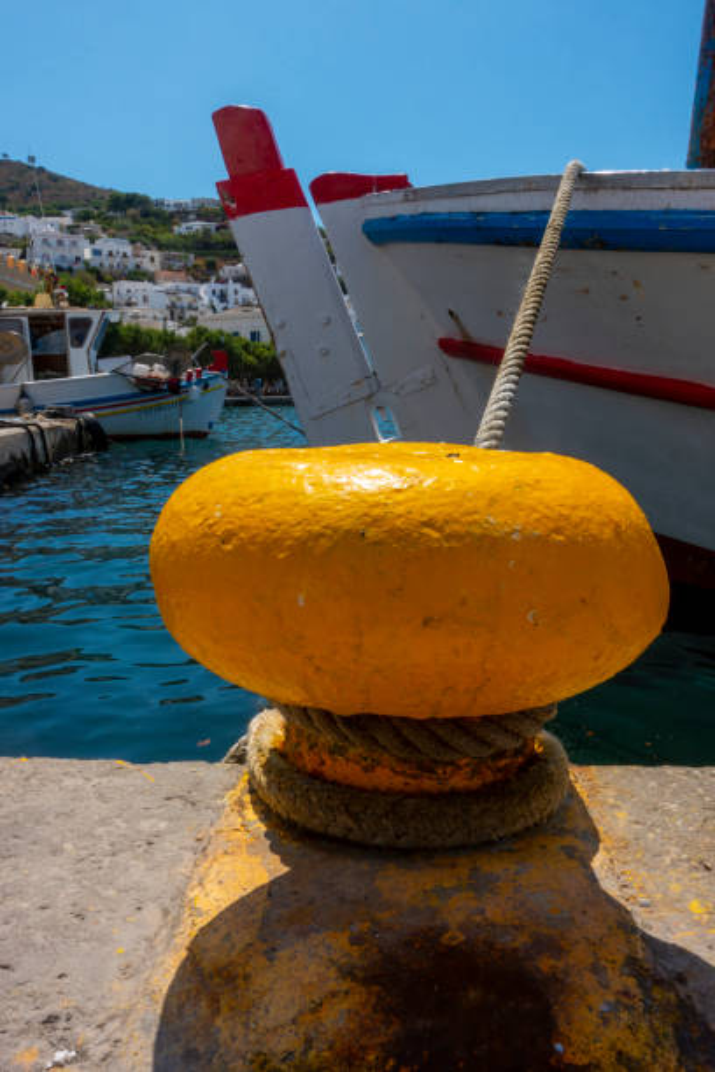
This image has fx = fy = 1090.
the mooring rope at pixel x=524, y=317 camera distance (m): 3.29
the point at x=339, y=890 camera distance (m): 2.24
the point at x=626, y=584 camera distance (m): 2.13
